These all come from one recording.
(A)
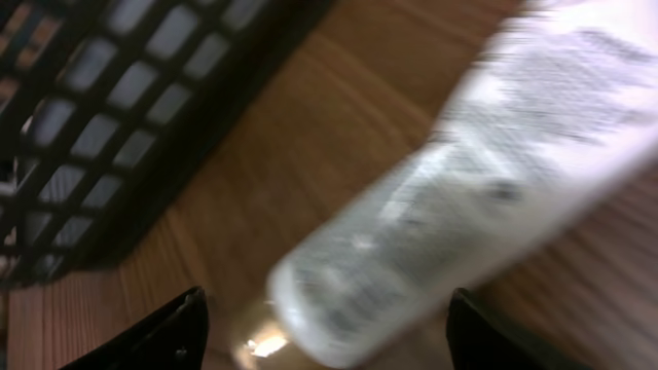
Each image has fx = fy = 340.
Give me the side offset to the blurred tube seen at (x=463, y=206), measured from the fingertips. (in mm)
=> right by 44
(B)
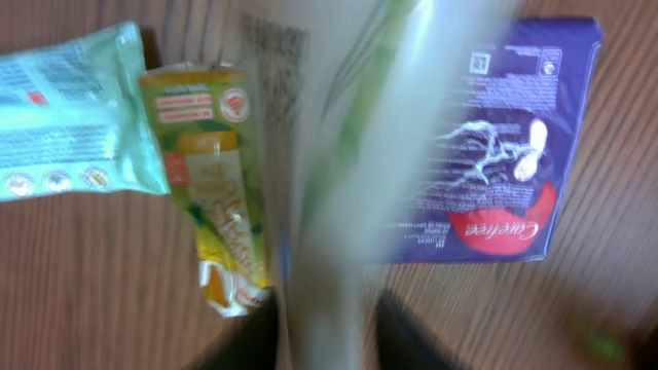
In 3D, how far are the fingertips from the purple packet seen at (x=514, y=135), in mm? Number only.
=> 125
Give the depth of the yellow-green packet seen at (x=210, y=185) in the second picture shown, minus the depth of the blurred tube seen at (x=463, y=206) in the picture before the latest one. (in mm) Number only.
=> 48
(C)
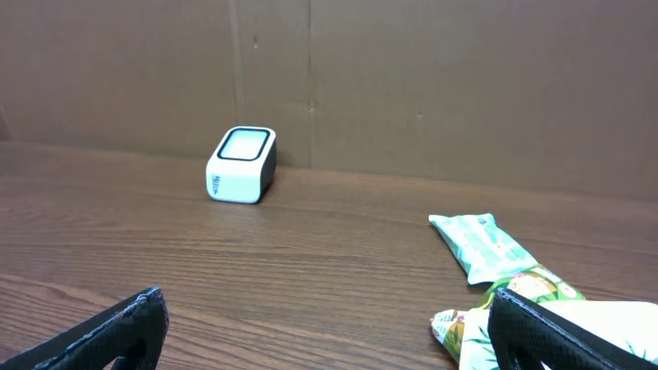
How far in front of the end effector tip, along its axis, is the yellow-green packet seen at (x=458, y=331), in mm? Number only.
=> 115
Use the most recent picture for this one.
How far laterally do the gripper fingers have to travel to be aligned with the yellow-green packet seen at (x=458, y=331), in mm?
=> right by 102
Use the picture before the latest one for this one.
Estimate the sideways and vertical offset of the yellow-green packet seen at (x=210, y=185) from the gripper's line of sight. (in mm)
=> left by 53, up by 7
